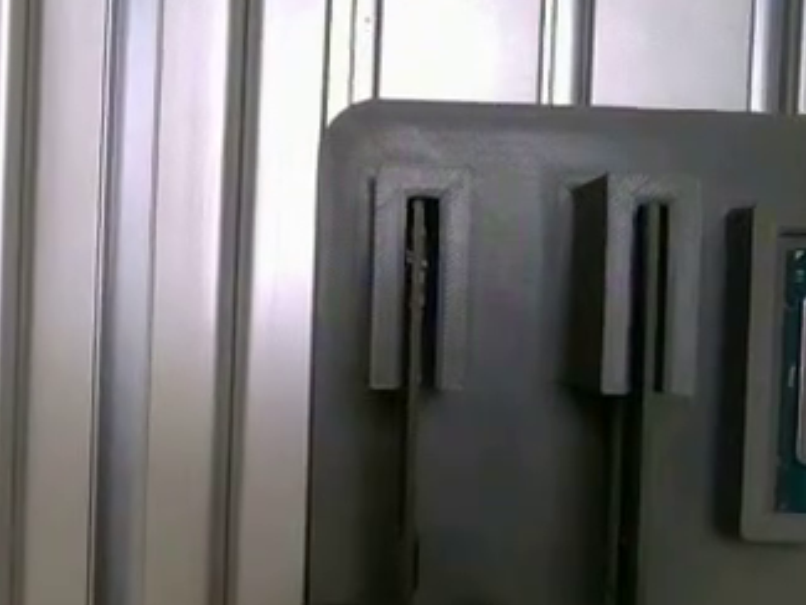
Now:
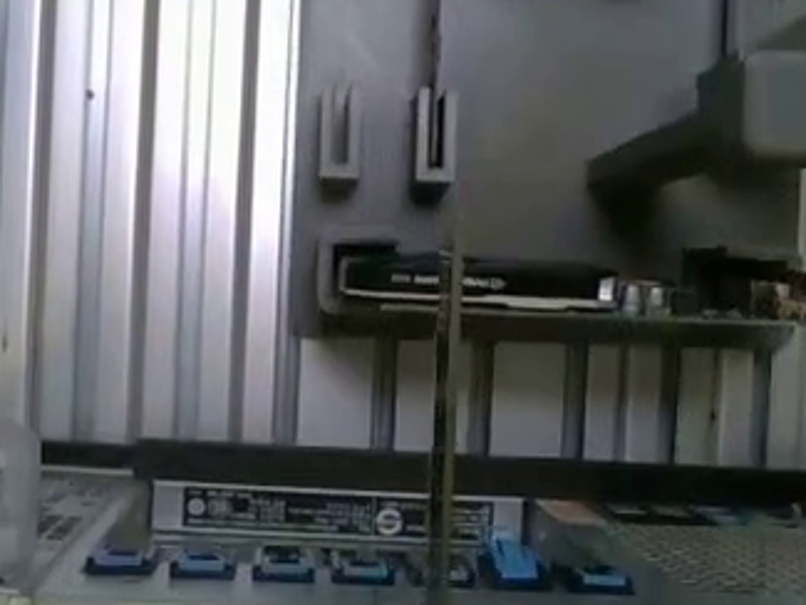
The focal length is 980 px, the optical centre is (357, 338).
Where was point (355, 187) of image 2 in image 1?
out of view
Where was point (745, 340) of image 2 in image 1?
out of view
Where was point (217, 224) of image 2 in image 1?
out of view
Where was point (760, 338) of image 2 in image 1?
out of view
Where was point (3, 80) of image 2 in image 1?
out of view
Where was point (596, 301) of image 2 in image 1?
out of view
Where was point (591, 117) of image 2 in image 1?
out of view
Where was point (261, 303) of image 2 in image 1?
out of view
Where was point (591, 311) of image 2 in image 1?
out of view
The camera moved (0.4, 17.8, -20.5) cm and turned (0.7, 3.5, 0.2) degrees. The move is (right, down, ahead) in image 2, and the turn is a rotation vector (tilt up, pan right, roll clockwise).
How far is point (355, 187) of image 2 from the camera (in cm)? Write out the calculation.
Same point in image 1: out of view, so can't triangulate
Estimated depth ≈ 38.3 cm
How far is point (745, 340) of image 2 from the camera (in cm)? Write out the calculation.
Same point in image 1: out of view, so can't triangulate
Estimated depth ≈ 40.5 cm
